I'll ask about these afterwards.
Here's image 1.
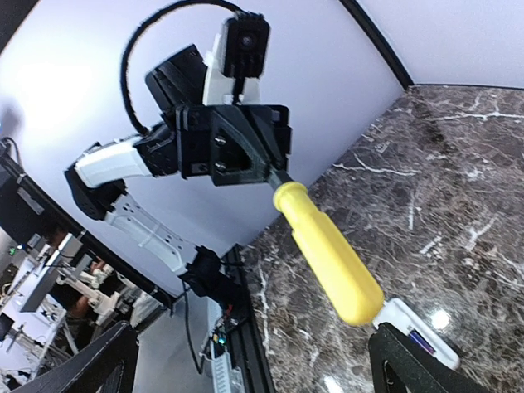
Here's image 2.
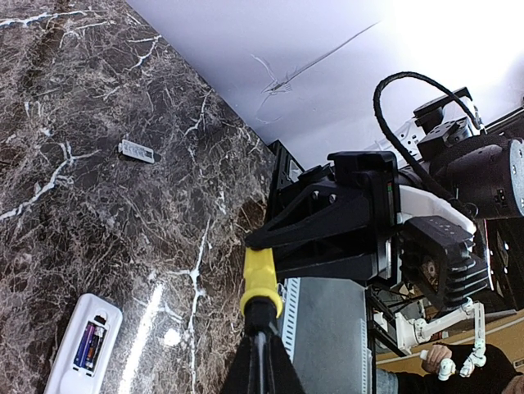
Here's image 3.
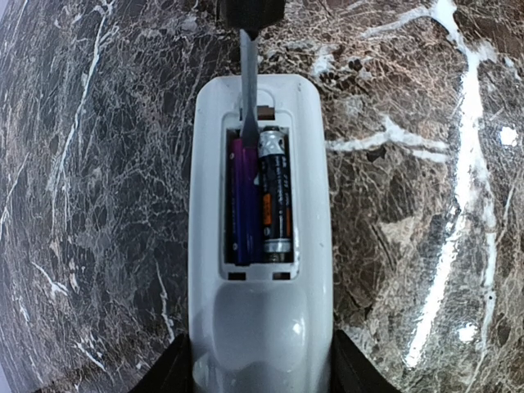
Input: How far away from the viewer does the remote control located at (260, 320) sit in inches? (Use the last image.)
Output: 3.1 inches.
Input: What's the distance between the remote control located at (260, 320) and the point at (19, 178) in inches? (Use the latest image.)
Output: 11.2 inches.
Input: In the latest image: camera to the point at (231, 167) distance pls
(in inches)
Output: 3.6 inches.
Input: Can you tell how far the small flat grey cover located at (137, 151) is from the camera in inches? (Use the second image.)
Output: 14.4 inches.
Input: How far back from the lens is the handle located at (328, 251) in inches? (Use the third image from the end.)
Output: 4.4 inches.
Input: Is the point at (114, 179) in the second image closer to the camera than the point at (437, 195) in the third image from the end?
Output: Yes.
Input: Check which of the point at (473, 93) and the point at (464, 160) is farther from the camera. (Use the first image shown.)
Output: The point at (473, 93).
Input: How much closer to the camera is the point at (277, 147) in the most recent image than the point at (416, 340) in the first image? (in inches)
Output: 6.9 inches.
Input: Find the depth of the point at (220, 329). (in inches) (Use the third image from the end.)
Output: 22.3 inches.
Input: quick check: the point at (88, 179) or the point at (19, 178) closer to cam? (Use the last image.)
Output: The point at (88, 179).
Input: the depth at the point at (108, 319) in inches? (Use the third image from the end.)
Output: 46.3 inches.
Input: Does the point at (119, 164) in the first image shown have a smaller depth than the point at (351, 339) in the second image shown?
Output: Yes.
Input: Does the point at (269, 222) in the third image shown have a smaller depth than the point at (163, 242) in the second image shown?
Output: Yes.
